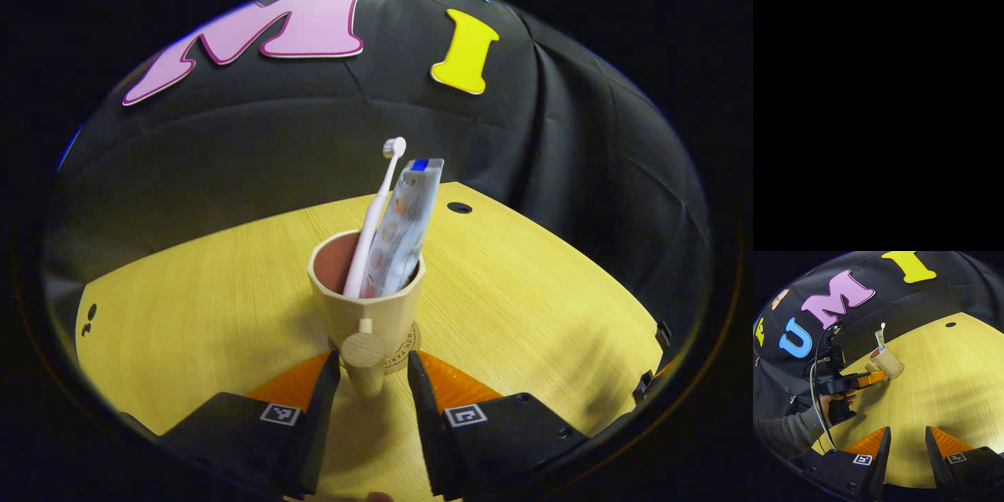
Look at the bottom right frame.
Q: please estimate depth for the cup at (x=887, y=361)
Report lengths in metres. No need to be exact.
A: about 0.37 metres
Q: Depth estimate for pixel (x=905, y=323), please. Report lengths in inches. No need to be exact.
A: about 21 inches
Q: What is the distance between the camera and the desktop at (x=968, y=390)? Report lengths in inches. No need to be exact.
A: about 7 inches
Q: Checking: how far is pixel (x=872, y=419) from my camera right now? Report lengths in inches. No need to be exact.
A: about 13 inches
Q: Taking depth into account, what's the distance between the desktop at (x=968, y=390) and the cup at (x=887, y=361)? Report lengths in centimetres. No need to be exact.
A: about 27 centimetres
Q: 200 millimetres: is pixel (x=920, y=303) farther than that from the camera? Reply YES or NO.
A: YES
